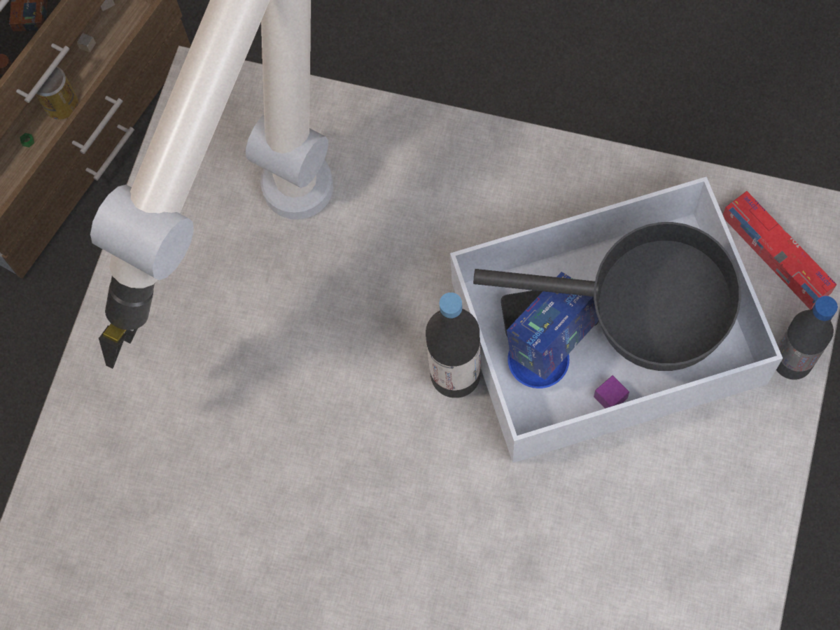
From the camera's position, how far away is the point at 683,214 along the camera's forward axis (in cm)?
224.9

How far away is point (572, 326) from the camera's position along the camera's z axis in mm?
2078

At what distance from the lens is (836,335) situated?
300.3 centimetres

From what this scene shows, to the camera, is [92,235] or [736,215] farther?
[736,215]

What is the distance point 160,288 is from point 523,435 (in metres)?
0.633

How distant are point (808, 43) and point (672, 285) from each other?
1377mm

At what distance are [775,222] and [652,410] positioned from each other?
364 millimetres

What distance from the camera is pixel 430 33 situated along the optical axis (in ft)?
10.825

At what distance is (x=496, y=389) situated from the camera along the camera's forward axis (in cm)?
205.2

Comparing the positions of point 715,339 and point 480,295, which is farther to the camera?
point 480,295

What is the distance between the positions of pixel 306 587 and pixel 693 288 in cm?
70.7

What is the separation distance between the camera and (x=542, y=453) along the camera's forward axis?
7.018ft

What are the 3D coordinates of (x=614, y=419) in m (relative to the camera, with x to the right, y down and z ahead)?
(0.281, 0.151, 2.083)

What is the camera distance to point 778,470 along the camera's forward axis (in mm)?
2115

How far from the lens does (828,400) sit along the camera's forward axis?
2956 millimetres

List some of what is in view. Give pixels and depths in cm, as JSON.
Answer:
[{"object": "block", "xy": [611, 393], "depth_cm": 212.7}]

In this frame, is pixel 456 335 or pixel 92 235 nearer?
pixel 92 235

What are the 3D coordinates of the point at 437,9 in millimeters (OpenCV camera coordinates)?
(39, -702, 3321)
